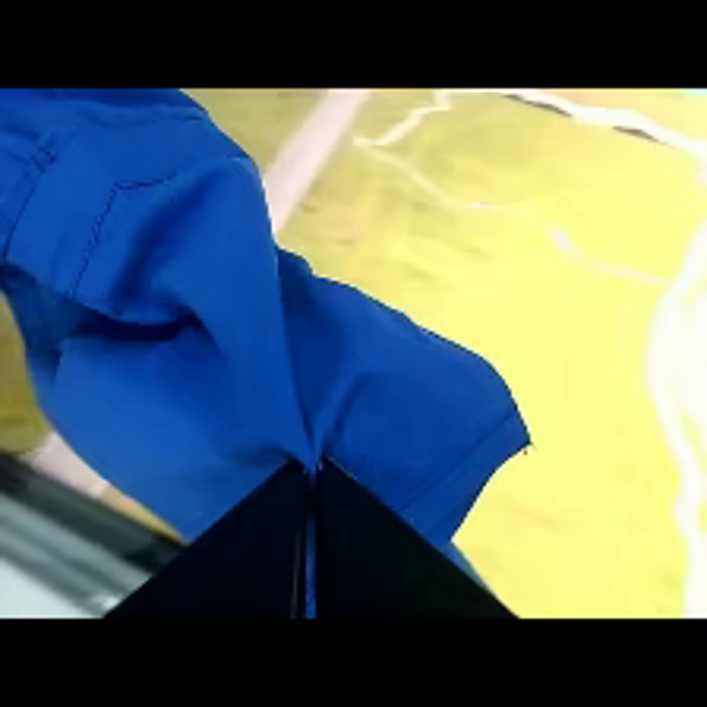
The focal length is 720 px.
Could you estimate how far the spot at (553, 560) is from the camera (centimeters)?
41.0 centimeters.

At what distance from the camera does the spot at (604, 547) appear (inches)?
15.7 inches.

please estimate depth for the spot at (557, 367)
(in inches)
16.6 inches.

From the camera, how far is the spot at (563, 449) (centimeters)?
41.5 centimeters.

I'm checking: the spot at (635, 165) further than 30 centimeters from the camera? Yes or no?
Yes.

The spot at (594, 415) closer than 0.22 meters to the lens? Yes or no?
No.

